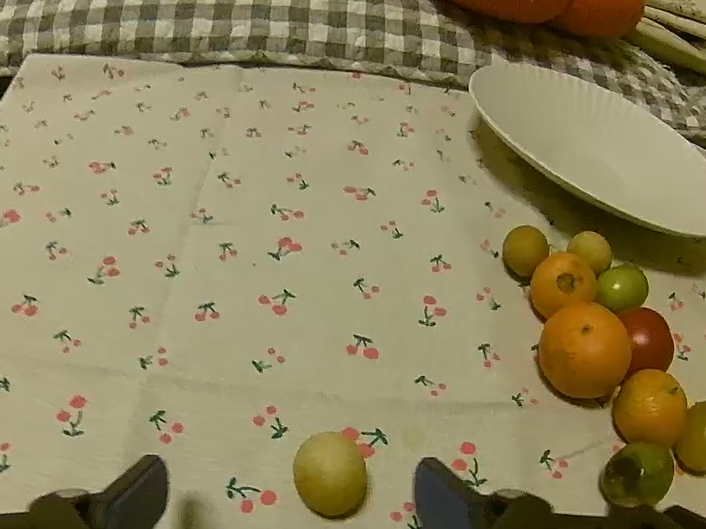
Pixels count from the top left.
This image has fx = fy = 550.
Is it wrong to say that the orange located at <585, 346> sits right of the pale round fruit located at <329, 468> from the camera's point of view?
A. yes
B. no
B. no

Trimming the image upward from its lower edge, which of the orange located at <585, 346> or the pale round fruit located at <329, 468> is the first to be trimmed off?
A. the pale round fruit
B. the orange
A. the pale round fruit

Which way should I push the orange located at <585, 346> to get it farther from the pale round fruit located at <329, 468>: right or left, from the camera's view?
A. right
B. left
A. right

Cropping slivers off the image's upper edge, which object is lost sooner, the orange located at <585, 346> or the pale round fruit located at <329, 468>?
A. the pale round fruit
B. the orange
B. the orange

